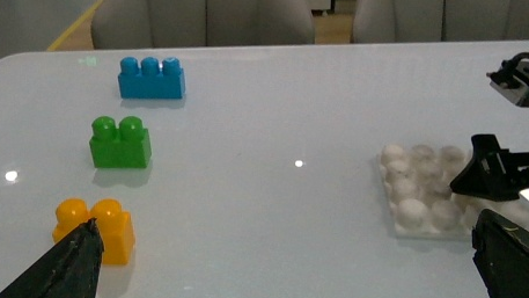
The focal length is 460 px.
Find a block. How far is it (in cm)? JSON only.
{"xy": [146, 81], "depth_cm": 70.7}
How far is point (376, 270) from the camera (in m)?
0.416
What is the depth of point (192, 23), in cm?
105.6
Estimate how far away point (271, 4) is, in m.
1.000
